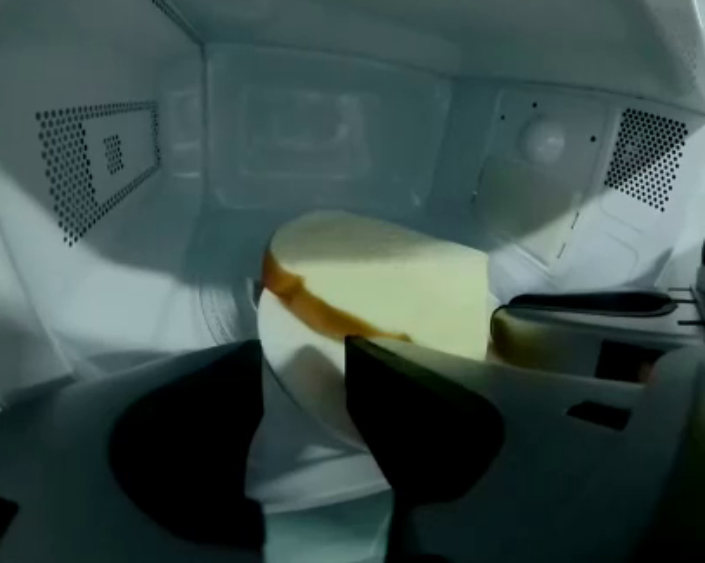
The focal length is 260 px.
If I'm looking through this camera, how far away is the spot at column 288, row 243? A rough figure will do.
0.14 m

Between the spot at column 288, row 243 and the spot at column 84, row 167, what's the distance? A rough figure will do.
0.11 m

Estimate the distance from the camera to the spot at column 342, row 222. A rough figure will do.
0.17 m

whats closer to the camera the spot at column 84, row 167 or the spot at column 501, row 245
the spot at column 84, row 167

How far away does the spot at column 298, row 253 sit from the point where this was shot? A rough figure will do.
0.14 m

Determine whether the spot at column 430, row 129 is positioned farther from the camera than the spot at column 279, row 47.
yes

Tell me how far it is between the spot at column 501, row 245 and the spot at column 342, row 222. A rough figure will do.
0.16 m

